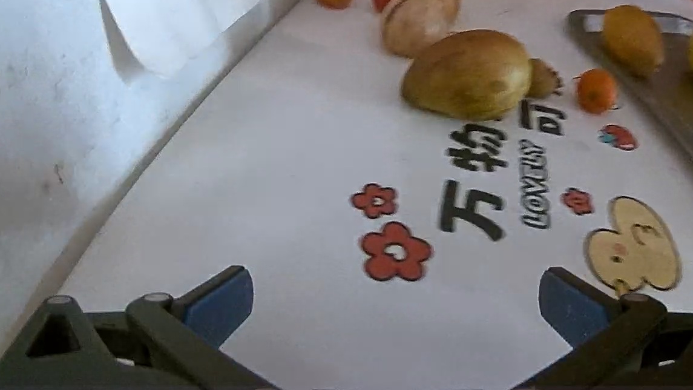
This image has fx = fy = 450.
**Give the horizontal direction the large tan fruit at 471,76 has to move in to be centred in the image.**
left

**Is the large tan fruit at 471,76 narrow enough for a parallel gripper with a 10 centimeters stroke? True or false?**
true

